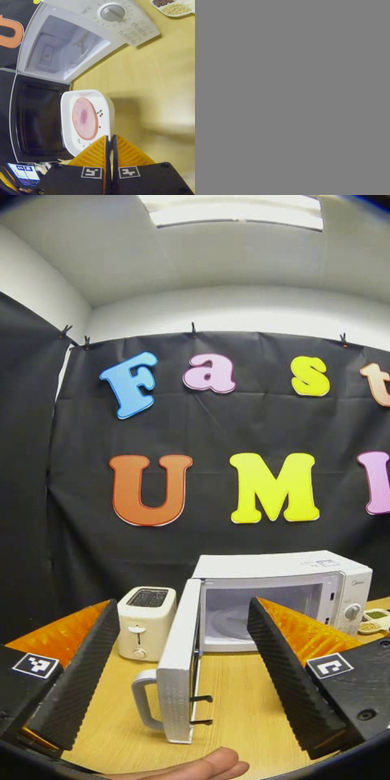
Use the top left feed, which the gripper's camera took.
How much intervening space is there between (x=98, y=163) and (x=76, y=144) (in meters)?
0.17

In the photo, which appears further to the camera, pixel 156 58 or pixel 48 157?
pixel 48 157

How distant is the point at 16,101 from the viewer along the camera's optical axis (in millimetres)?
332

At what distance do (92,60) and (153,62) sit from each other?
0.19 m

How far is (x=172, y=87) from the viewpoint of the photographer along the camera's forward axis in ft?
0.61

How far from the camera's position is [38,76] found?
402 millimetres

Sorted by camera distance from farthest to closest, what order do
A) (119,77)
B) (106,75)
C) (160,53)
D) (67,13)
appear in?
(106,75)
(119,77)
(160,53)
(67,13)

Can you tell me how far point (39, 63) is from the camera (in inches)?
15.52

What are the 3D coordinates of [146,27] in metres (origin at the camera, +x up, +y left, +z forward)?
(0.158, -0.095, 0.167)

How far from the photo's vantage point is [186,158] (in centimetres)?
13.6

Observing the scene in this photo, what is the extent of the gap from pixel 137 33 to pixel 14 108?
1.466 feet

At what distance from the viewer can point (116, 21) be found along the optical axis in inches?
6.12

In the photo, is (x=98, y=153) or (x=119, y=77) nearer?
(x=98, y=153)

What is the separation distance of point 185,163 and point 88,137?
21.1 cm

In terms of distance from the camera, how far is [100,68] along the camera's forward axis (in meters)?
0.36

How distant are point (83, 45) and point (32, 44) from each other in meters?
0.19

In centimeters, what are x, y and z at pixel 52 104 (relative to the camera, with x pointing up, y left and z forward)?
(-3.3, 18.1, 43.2)

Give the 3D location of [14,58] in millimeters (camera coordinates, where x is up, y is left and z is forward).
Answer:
(346, 698, 692)

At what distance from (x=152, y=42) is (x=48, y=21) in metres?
0.25

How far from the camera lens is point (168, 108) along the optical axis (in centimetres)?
19.0

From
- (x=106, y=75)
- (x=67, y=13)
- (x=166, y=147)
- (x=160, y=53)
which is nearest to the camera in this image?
(x=67, y=13)

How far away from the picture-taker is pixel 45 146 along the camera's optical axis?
1.152 ft

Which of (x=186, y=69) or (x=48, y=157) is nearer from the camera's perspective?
(x=186, y=69)
